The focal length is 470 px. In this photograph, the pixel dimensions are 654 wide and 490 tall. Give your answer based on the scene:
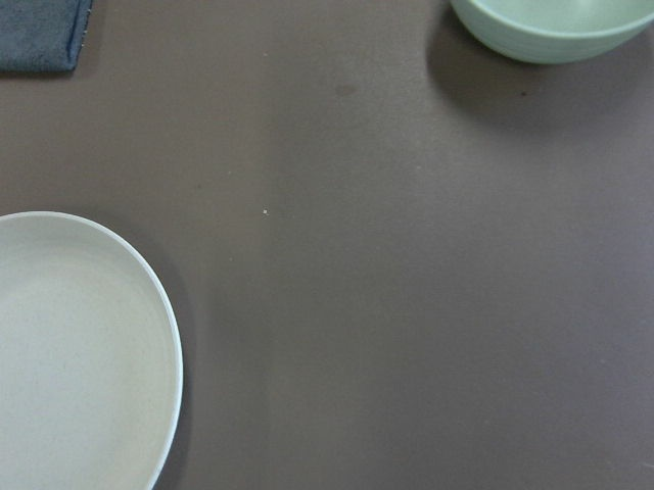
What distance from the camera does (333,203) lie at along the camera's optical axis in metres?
0.281

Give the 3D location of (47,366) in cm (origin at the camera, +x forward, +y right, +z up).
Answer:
(27.5, -16.4, -7.2)

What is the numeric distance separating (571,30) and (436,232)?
0.490ft

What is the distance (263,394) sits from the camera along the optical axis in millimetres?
258

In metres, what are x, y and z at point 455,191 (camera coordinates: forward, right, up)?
(0.274, 0.074, 0.030)

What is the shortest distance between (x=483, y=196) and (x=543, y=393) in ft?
0.361

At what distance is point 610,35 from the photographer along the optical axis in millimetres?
228

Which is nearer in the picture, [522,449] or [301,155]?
[522,449]

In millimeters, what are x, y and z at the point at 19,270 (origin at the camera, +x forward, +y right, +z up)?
(291, -190, -16)

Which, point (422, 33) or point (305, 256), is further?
point (422, 33)

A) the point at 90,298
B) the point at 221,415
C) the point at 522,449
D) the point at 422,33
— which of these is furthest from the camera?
the point at 422,33

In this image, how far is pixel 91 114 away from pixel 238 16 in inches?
4.71

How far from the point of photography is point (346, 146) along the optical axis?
0.949ft

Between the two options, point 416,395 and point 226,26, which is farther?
point 226,26

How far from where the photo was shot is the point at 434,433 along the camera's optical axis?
243mm

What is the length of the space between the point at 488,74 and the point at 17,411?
1.126 ft

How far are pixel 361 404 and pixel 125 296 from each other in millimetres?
151

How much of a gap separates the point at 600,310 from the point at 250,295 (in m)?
0.190

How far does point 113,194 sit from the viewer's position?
0.985 feet

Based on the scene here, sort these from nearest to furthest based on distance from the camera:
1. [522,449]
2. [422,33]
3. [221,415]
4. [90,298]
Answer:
1. [522,449]
2. [221,415]
3. [90,298]
4. [422,33]

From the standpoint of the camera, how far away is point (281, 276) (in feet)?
0.897

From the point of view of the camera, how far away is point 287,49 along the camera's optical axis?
312 millimetres

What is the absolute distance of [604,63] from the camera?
0.931 feet
